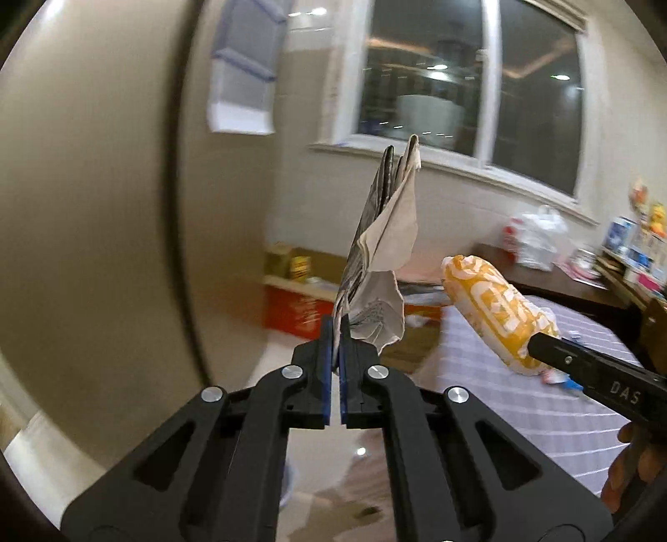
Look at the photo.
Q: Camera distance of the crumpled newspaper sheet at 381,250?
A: 11.5 centimeters
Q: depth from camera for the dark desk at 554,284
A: 73.8 centimeters
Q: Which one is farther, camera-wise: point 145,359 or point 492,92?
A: point 492,92
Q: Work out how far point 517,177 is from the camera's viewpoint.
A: 101.5 centimeters
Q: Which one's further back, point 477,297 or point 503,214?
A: point 503,214
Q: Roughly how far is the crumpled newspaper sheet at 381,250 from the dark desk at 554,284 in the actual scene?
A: 105.5 centimeters
